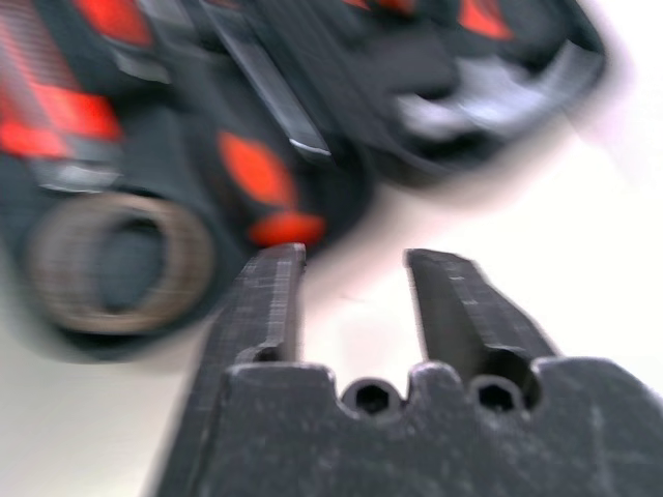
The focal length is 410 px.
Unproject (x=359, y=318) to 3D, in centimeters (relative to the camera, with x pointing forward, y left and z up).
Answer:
(17.4, -1.4, -2.9)

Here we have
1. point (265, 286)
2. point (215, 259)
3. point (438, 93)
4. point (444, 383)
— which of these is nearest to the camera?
point (444, 383)

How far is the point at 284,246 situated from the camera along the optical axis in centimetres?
9.8

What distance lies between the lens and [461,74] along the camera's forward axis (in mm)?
195

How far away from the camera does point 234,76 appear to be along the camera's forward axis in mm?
179

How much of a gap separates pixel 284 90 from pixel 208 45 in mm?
38

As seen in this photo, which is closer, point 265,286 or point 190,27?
point 265,286

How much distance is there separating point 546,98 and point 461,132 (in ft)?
0.16

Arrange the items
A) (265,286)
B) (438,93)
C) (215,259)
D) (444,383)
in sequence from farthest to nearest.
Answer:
(438,93) → (215,259) → (265,286) → (444,383)

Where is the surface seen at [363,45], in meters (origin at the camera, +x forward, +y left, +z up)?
(0.190, -0.017, 0.095)

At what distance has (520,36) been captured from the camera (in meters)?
0.20

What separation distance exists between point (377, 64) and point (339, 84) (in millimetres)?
24

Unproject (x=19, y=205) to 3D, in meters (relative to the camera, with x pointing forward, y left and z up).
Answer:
(0.149, 0.114, 0.016)

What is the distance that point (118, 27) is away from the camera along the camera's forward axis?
0.17 m

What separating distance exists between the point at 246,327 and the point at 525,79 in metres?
0.20

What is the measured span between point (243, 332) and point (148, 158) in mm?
123

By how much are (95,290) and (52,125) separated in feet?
0.22

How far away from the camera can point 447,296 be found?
0.08 m

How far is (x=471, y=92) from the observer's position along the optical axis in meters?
0.19

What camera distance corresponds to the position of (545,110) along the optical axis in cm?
19.5

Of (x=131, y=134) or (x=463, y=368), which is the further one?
(x=131, y=134)

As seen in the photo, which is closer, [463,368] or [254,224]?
[463,368]

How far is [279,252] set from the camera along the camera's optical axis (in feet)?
0.30
